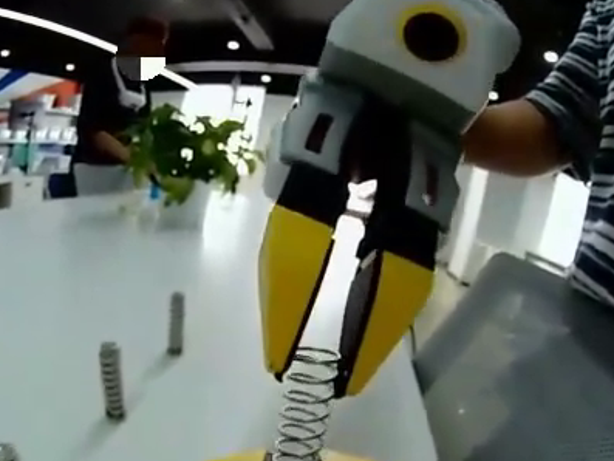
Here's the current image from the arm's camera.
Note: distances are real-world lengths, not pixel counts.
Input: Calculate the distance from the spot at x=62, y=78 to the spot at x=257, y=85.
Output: 319.6 cm.
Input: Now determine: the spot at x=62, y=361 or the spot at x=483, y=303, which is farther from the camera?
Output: The spot at x=483, y=303.
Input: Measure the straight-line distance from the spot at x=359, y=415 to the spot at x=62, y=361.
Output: 26.0 cm.
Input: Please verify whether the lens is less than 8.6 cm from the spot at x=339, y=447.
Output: Nope.
